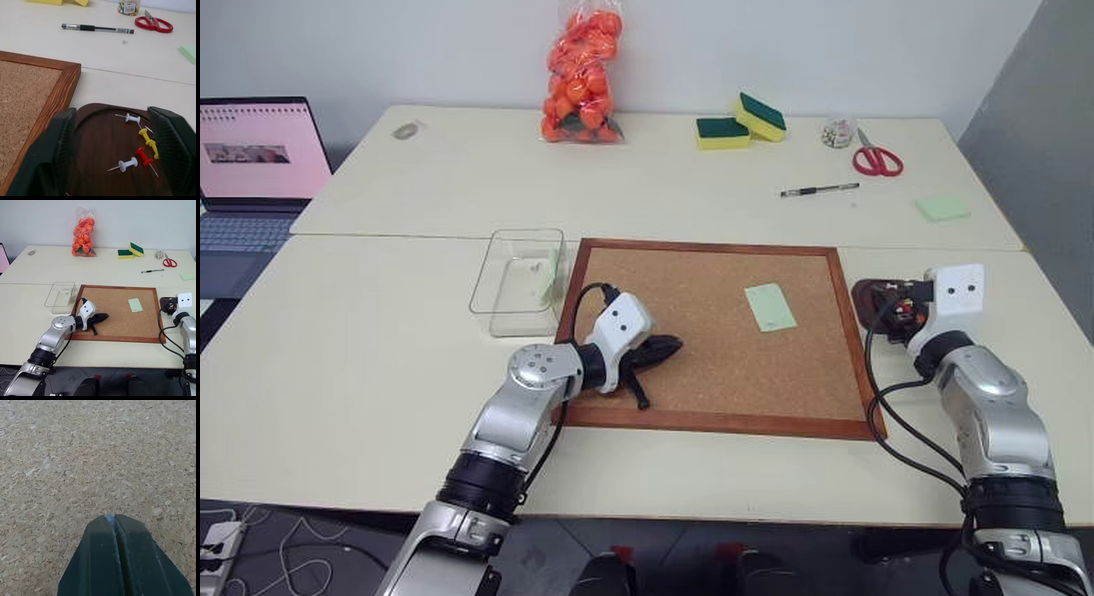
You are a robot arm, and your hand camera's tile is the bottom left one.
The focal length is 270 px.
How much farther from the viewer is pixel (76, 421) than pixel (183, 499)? Close to 1.5 inches.
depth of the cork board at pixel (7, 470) Maybe 5.0 inches.
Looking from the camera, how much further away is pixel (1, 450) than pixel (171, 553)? 1.5 inches more distance.
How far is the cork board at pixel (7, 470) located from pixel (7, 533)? That's roughly 1.4 inches.
